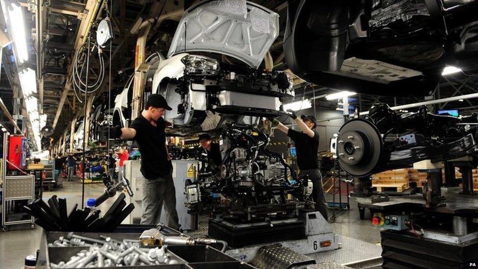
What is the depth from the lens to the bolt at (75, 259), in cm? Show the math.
Edge pixels: (64, 267), (85, 251)
Real size across the view ≈ 10.7 cm
Size in pixels = √((85 − 64)² + (267 − 251)²) = 26 px
Focal length ≈ 330 px
Distance from the camera = focal length × real size / size in pixels = 330 × 10.7 / 26 = 135.8 cm
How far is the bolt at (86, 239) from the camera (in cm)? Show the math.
Edge pixels: (66, 236), (107, 242)
Real size across the view ≈ 21.5 cm
Size in pixels = √((107 − 66)² + (242 − 236)²) = 41 px
Distance from the camera = focal length × real size / size in pixels = 330 × 21.5 / 41 = 173.0 cm
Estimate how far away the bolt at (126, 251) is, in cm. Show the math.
Edge pixels: (120, 255), (134, 247)
Real size across the view ≈ 7.1 cm
Size in pixels = √((134 − 120)² + (255 − 247)²) = 16 px
Distance from the camera = focal length × real size / size in pixels = 330 × 7.1 / 16 = 146.4 cm
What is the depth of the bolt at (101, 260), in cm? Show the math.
Edge pixels: (100, 252), (100, 267)
Real size across the view ≈ 5.8 cm
Size in pixels = 267 − 252 = 15 px
Distance from the camera = focal length × real size / size in pixels = 330 × 5.8 / 15 = 127.6 cm
